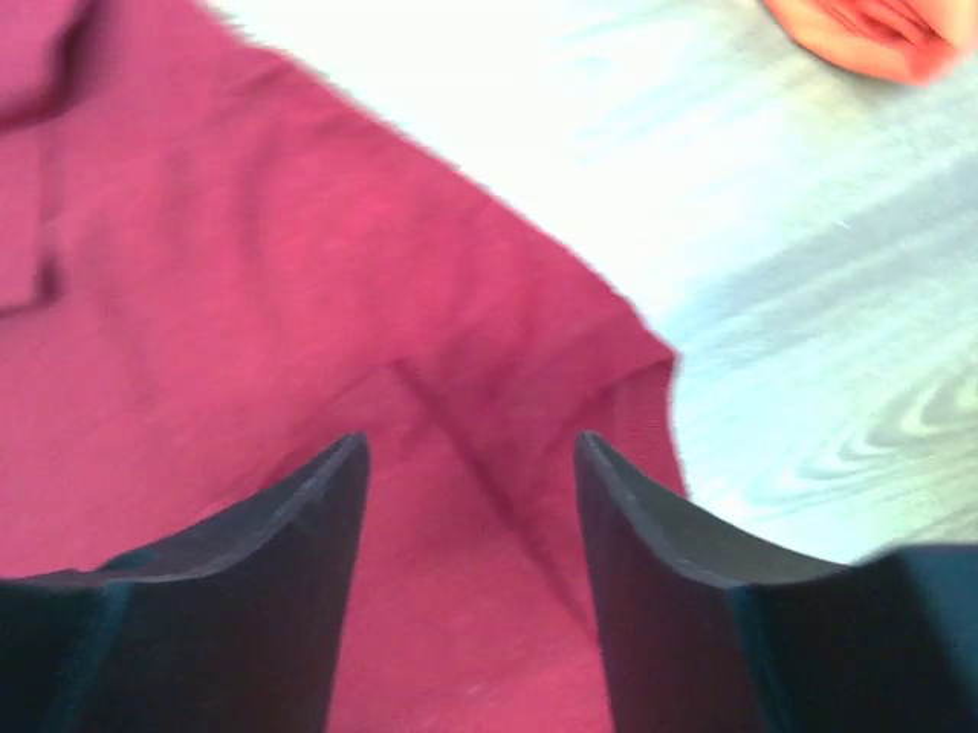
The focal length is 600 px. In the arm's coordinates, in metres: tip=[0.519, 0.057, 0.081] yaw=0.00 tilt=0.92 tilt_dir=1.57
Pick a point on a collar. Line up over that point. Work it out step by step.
Collar: at (35, 29)
Spot straight below the gripper: (475, 434)
Offset right in the picture ≈ -0.143 m
Offset up in the picture ≈ 0.135 m
Picture right, in the arm's axes = (cos(yaw), sin(yaw)) = (cos(0.00), sin(0.00)) = (1.000, 0.000)
Picture up, in the arm's axes = (-sin(yaw), cos(yaw)) = (0.000, 1.000)
Move = offset right × picture right + offset up × picture up = -0.143 × (1.000, 0.000) + 0.135 × (0.000, 1.000) = (-0.143, 0.135) m
Goal = tip + move = (0.519, 0.057) + (-0.143, 0.135) = (0.376, 0.192) m
Distance to move = √((-0.143)² + 0.135²) = 0.197 m
Lined up to begin with (within 0.02 m)? 0.197 ≥ 0.02, so no
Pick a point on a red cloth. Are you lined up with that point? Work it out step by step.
Red cloth: at (246, 278)
Spot straight below the gripper: (475, 434)
Offset right in the picture ≈ -0.079 m
Offset up in the picture ≈ 0.055 m
Picture right, in the arm's axes = (cos(yaw), sin(yaw)) = (cos(0.00), sin(0.00)) = (1.000, 0.000)
Picture up, in the arm's axes = (-sin(yaw), cos(yaw)) = (0.000, 1.000)
Move = offset right × picture right + offset up × picture up = -0.079 × (1.000, 0.000) + 0.055 × (0.000, 1.000) = (-0.079, 0.055) m
Goal = tip + move = (0.519, 0.057) + (-0.079, 0.055) = (0.440, 0.112) m
Distance to move = √((-0.079)² + 0.055²) = 0.096 m
Lined up (within 0.02 m)? 0.096 ≥ 0.02, so no
